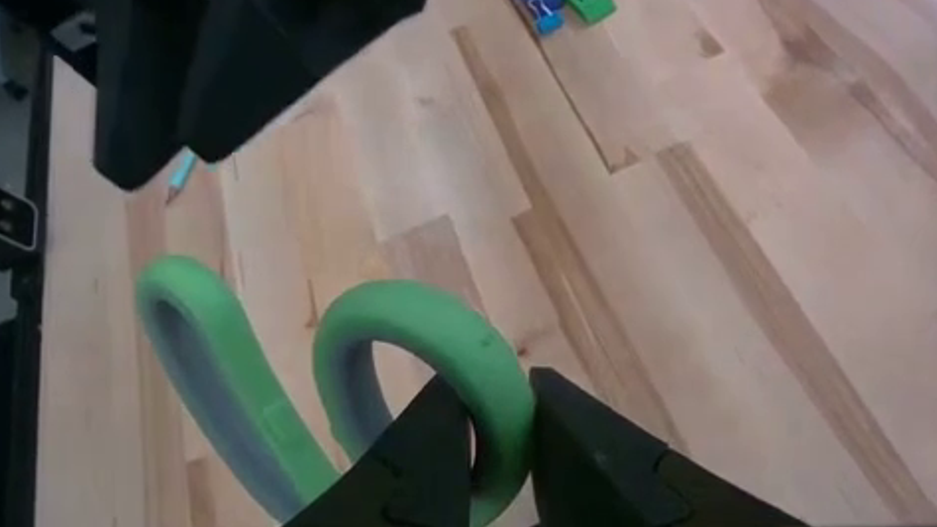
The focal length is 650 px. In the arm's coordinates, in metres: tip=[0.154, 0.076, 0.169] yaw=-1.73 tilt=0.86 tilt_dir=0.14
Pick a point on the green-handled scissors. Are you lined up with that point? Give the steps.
Green-handled scissors: pixel (399, 314)
Where the gripper would land if it went straight down: (512, 392)
Gap right in the picture ≈ -0.010 m
Gap up in the picture ≈ 0.005 m
Picture right, in the arm's axes = (cos(yaw), sin(yaw)) = (cos(-1.73), sin(-1.73)) = (-0.159, -0.987)
Picture up, in the arm's axes = (-sin(yaw), cos(yaw)) = (0.987, -0.159)
Move = gap right × picture right + gap up × picture up = -0.010 × (-0.159, -0.987) + 0.005 × (0.987, -0.159) = (0.007, 0.009) m
Goal = tip + move = (0.154, 0.076) + (0.007, 0.009) = (0.161, 0.085) m
Distance to move = √(0.007² + 0.009²) = 0.011 m
Lined up (within 0.02 m)? 0.011 < 0.02, so yes
